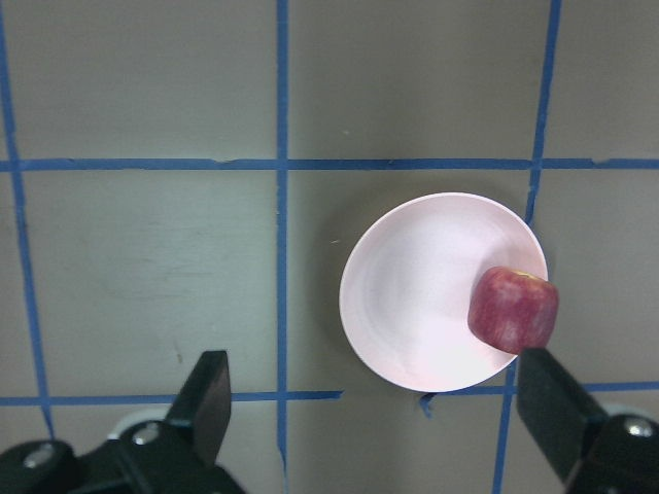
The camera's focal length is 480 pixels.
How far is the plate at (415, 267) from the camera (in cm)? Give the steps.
Actual size ≈ 19.9 cm
Edges: (401, 385), (476, 195)
Size in pixels = √((476 − 401)² + (385 − 195)²) = 204 px
Depth = focal length × actual size ÷ size in pixels = 480 × 19.9 ÷ 204 = 46.8 cm
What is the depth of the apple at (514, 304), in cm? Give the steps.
Actual size ≈ 7.1 cm
Edges: (500, 349), (525, 273)
Size in pixels = √((525 − 500)² + (349 − 273)²) = 80 px
Depth = focal length × actual size ÷ size in pixels = 480 × 7.1 ÷ 80 = 42.6 cm
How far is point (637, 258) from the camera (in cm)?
48.9
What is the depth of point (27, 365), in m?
0.479
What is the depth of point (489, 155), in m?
0.452
